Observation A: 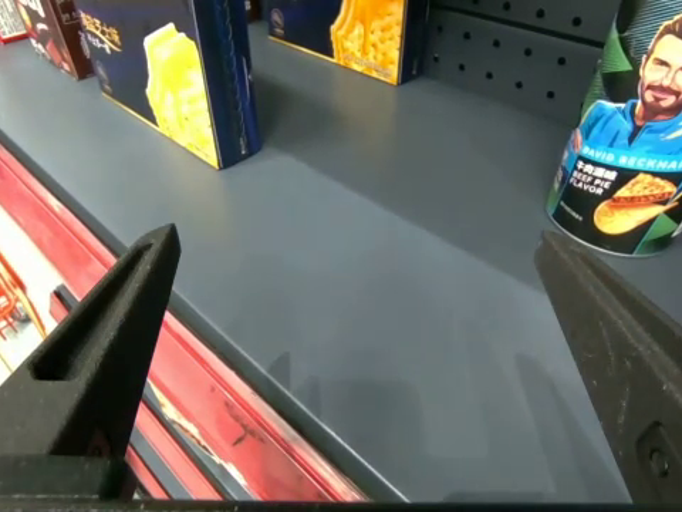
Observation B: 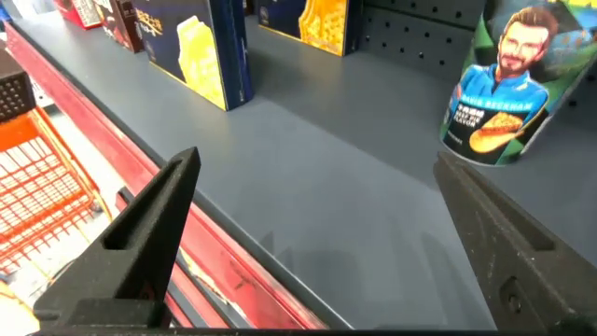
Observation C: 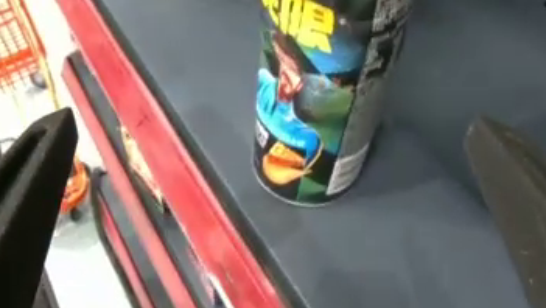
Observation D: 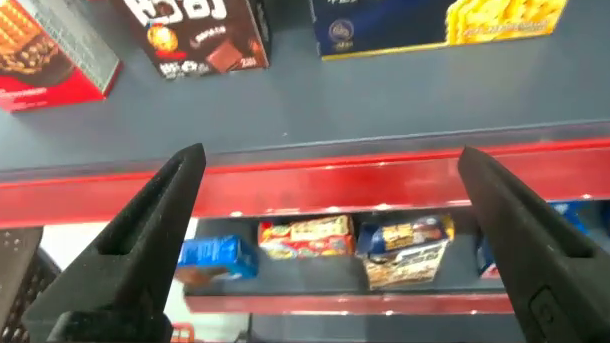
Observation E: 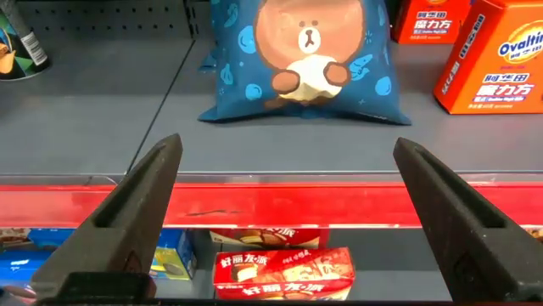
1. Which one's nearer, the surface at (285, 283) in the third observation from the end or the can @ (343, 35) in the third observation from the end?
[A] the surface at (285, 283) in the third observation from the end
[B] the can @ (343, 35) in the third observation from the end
[B] the can @ (343, 35) in the third observation from the end
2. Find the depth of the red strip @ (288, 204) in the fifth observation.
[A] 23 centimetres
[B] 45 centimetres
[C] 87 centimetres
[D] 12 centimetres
[A] 23 centimetres
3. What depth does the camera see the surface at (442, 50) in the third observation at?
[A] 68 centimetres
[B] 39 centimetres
[B] 39 centimetres
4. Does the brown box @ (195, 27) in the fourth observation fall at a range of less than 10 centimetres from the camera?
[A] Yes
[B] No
[B] No
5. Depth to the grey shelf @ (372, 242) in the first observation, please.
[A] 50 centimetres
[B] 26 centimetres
[B] 26 centimetres
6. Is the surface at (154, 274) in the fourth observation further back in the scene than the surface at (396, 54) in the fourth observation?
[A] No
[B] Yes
[A] No
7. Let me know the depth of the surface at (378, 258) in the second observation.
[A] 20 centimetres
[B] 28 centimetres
[A] 20 centimetres
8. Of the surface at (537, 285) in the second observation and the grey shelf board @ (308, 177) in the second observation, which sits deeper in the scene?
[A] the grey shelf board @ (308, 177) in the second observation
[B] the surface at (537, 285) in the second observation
[A] the grey shelf board @ (308, 177) in the second observation
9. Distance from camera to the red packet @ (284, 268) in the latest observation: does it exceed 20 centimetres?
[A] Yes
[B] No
[A] Yes
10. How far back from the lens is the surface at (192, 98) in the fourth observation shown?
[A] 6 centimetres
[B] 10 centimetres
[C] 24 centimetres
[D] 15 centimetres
[C] 24 centimetres
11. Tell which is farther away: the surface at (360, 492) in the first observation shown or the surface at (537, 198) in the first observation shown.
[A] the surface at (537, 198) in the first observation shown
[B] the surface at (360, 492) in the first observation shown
[A] the surface at (537, 198) in the first observation shown
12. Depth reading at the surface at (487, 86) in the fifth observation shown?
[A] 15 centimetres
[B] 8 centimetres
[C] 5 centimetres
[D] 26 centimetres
[D] 26 centimetres
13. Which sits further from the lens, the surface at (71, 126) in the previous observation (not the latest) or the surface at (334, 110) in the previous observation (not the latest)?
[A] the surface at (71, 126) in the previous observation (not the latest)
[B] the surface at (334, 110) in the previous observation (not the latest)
[A] the surface at (71, 126) in the previous observation (not the latest)
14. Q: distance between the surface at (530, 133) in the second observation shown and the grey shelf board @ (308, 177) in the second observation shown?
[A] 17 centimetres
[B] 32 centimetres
[A] 17 centimetres
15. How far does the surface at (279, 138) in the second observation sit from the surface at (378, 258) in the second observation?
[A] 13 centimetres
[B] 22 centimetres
[A] 13 centimetres
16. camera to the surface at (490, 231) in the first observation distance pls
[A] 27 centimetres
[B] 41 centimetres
[A] 27 centimetres
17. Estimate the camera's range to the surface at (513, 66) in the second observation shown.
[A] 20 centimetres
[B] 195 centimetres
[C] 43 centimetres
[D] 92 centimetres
[A] 20 centimetres
